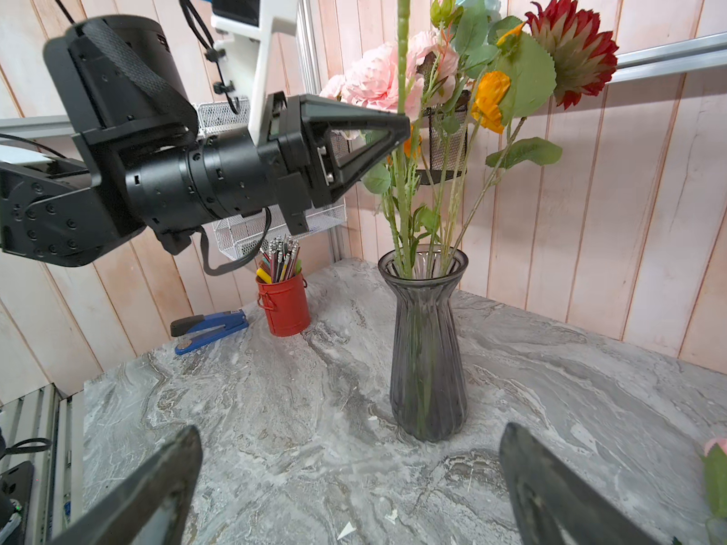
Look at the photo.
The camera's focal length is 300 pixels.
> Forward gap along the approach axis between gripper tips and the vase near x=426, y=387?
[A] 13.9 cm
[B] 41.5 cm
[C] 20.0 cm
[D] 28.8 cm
C
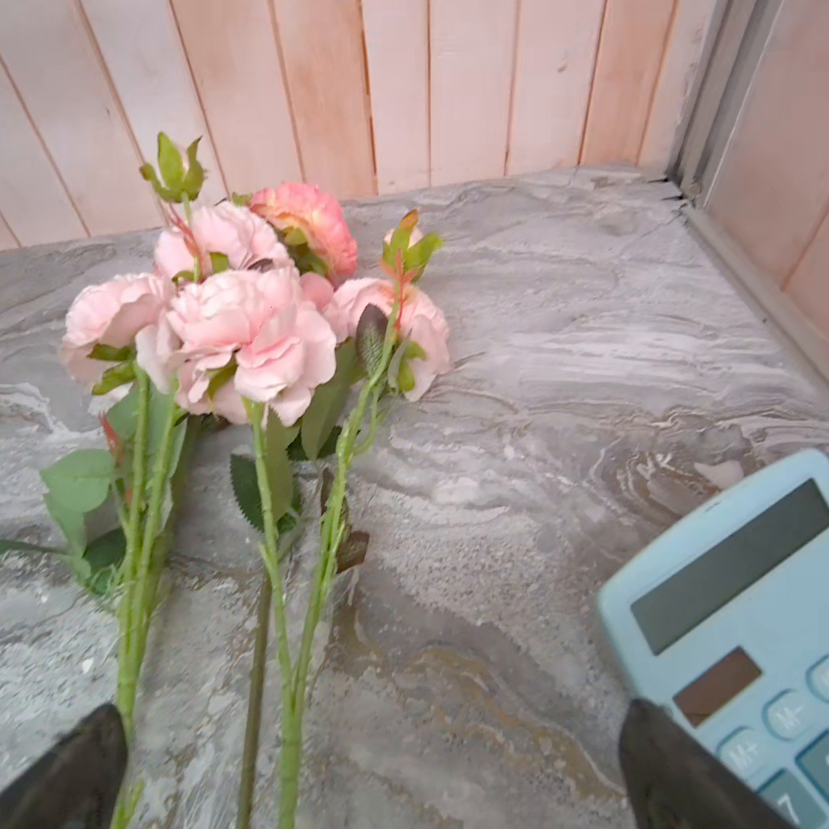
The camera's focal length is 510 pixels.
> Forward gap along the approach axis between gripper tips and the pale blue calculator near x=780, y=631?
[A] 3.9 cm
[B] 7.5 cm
B
